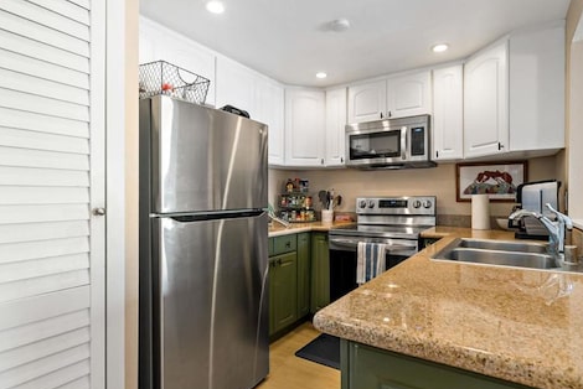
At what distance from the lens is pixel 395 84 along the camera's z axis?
9.40 ft

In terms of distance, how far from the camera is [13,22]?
102cm

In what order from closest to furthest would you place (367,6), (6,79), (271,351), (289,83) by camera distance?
1. (6,79)
2. (367,6)
3. (271,351)
4. (289,83)

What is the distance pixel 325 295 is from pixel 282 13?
84.1 inches

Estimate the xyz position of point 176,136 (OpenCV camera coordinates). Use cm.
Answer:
(-50, -26, 152)

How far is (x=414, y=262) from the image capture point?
4.30ft

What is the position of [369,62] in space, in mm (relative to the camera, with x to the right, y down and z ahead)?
(639, -1073, 2667)

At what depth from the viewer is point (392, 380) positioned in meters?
0.65

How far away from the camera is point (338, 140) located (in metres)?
3.18

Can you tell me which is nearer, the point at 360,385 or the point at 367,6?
the point at 360,385

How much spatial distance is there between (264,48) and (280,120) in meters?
0.79

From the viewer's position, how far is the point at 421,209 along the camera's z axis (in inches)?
117

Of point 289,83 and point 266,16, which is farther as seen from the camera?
point 289,83

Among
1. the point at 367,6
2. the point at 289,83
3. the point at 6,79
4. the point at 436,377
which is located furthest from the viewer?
the point at 289,83

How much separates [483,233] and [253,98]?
211 cm

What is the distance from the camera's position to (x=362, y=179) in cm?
338

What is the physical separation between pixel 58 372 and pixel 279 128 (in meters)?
2.41

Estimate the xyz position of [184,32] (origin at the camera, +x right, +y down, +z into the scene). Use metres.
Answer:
(-0.69, -1.06, 2.25)

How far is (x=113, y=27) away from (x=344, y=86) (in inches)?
89.2

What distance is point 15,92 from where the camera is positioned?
1030mm

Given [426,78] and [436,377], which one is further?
[426,78]

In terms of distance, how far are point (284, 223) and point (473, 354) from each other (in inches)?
94.7

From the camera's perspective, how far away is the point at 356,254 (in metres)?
2.64
